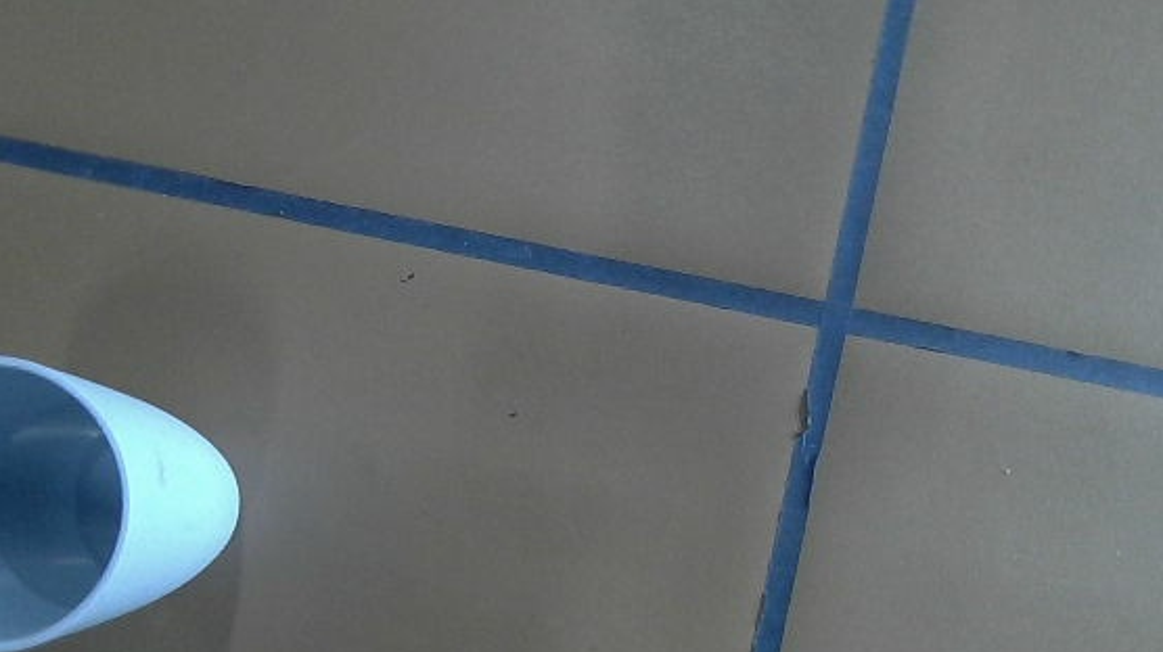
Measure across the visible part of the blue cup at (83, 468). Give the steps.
Real size ~ 6.6 cm
Endpoints: (83, 381), (83, 627)
Size in pixels = 627 - 381 = 246 px
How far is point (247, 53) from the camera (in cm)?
36.8
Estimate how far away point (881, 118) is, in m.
0.361
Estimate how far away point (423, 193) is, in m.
0.364
